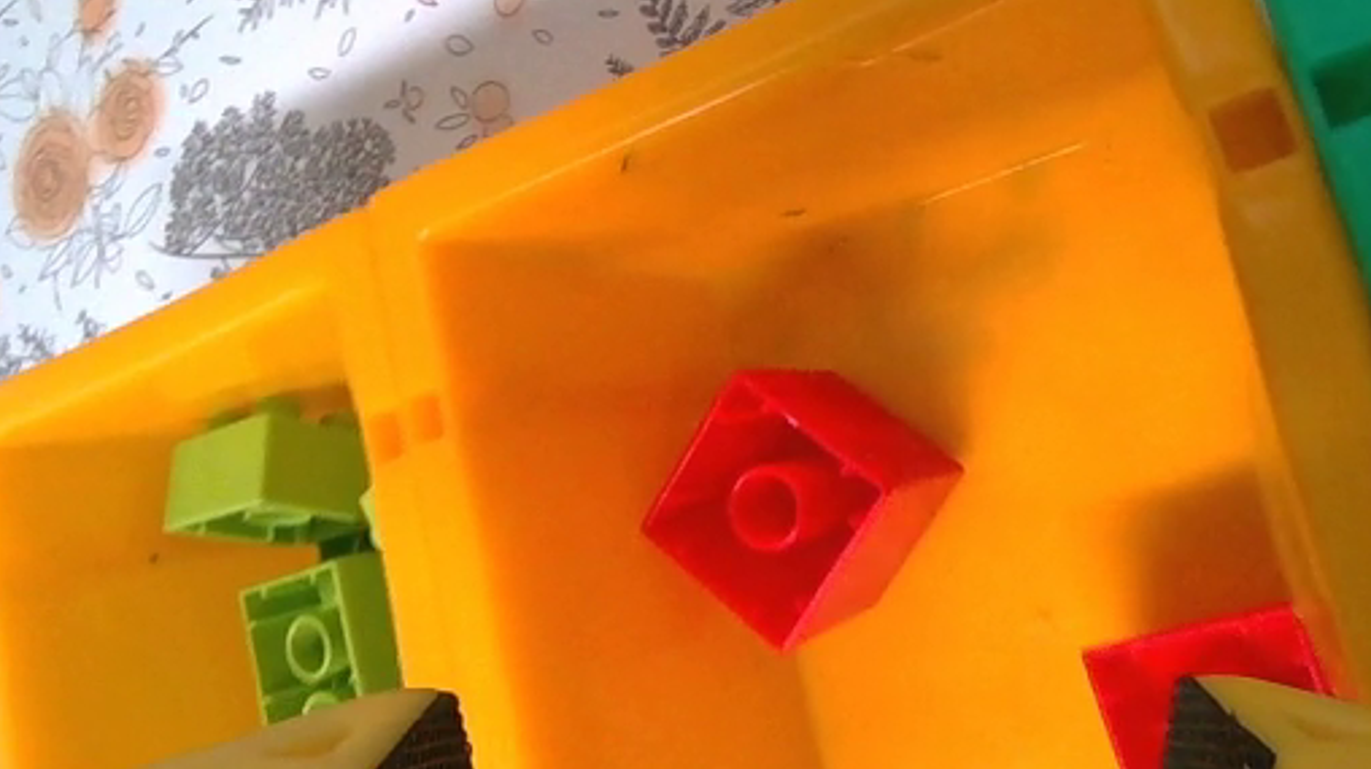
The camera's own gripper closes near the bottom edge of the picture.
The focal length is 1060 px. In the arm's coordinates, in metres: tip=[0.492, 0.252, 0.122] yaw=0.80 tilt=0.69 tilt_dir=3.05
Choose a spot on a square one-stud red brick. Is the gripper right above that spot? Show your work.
Square one-stud red brick: at (797, 495)
Going straight down, the gripper lands at: (1078, 576)
Offset right in the picture ~ -0.032 m
Offset up in the picture ~ 0.016 m
Picture right, in the arm's axes = (cos(yaw), sin(yaw)) = (cos(0.80), sin(0.80)) = (0.697, 0.717)
Picture up, in the arm's axes = (-sin(yaw), cos(yaw)) = (-0.717, 0.697)
Move = offset right * picture right + offset up * picture up = -0.032 * (0.697, 0.717) + 0.016 * (-0.717, 0.697) = (-0.034, -0.012) m
Goal = tip + move = (0.492, 0.252) + (-0.034, -0.012) = (0.458, 0.240) m
Distance to move = sqrt((-0.034)**2 + (-0.012)**2) = 0.036 m
Lined up (within 0.02 m)? 0.036 >= 0.02, so no
